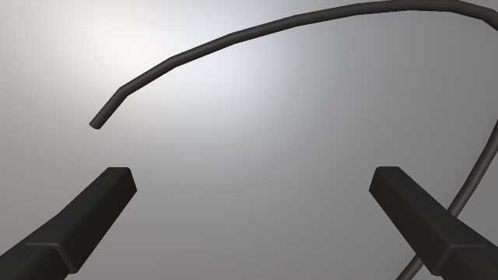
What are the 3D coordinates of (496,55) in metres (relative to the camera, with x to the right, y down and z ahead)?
(0.136, -0.046, 0.113)

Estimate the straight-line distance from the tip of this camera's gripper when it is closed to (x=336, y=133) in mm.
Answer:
56

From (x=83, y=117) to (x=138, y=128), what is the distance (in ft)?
0.092

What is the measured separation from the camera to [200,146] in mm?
112

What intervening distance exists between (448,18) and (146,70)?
16.2cm

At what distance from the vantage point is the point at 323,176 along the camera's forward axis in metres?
0.117

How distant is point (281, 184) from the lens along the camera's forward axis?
11.6cm

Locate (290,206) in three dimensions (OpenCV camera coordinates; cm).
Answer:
(2.4, 3.8, 11.8)

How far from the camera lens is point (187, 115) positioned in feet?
0.360

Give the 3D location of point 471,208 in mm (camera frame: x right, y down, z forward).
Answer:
(133, 41, 123)

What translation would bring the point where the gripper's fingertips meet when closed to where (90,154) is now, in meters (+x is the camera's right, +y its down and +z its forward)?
(-0.086, -0.010, 0.017)

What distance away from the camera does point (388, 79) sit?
0.112m

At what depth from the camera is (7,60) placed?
0.338ft

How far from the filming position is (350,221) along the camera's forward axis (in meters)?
0.121

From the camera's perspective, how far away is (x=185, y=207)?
11.6 centimetres

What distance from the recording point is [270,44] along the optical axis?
0.107 meters

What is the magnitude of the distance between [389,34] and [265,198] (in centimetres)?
11.0

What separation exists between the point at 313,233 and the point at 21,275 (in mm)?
119

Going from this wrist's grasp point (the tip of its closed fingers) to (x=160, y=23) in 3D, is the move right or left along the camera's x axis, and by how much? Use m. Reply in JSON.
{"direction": "left", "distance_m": 0.046}

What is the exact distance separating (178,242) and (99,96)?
0.089 m

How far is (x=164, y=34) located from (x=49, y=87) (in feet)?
0.212
